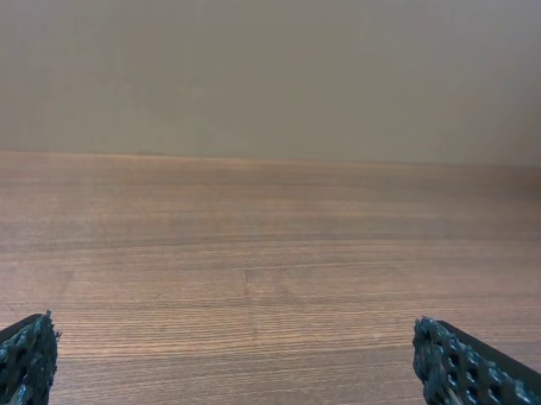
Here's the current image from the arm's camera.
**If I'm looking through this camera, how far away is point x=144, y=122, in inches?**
~22.7 in

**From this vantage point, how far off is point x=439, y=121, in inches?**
~26.8 in

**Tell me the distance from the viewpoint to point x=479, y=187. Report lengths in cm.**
~65.5 cm

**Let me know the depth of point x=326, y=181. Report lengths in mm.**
~599 mm

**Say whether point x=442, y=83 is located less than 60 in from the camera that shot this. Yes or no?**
yes

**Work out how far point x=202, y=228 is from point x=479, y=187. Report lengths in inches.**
~18.7 in

